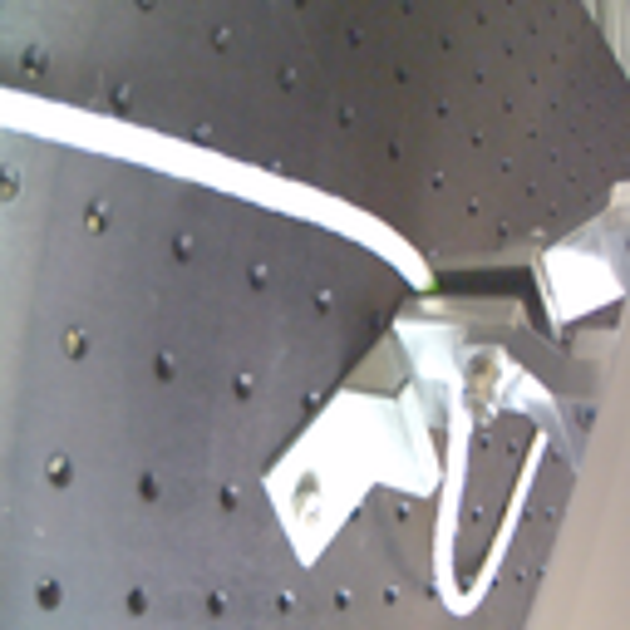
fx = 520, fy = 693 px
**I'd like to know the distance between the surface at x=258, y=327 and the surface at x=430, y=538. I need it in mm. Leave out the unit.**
101

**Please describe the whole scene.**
A dark grey metal surface covered in a regular grid of small holes fills most of the view. Shiny metal parts sit toward the right, including an angled piece with a hole in it. A thick white line curves in from the left to meet them, and a thinner white loop hangs below.

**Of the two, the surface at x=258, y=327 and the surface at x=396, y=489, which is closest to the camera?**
surface at x=258, y=327

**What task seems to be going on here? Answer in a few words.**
Possibly routing a cable through a fixture

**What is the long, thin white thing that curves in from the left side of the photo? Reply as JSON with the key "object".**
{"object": "white cable"}

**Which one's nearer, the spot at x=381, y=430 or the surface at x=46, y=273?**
surface at x=46, y=273

